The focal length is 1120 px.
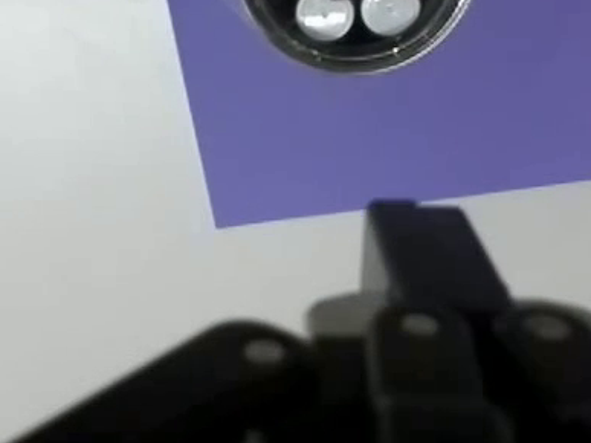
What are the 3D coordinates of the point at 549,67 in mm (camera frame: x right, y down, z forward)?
(114, -70, 512)

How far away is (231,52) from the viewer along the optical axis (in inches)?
19.85

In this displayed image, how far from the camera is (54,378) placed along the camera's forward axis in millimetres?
595

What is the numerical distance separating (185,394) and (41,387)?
50.6 centimetres

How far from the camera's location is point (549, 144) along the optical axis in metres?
0.531

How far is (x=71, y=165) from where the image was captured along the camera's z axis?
0.532 metres

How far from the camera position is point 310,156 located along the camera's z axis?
53.1cm

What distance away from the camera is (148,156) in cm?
53.0

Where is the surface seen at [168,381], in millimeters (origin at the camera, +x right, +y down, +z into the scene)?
(-13, 16, 115)

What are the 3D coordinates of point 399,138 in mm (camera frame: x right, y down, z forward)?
(48, -39, 528)

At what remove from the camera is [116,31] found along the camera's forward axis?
0.498 meters

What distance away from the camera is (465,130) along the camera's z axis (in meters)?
0.527

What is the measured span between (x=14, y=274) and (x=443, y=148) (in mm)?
223

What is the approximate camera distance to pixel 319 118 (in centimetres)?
52.1
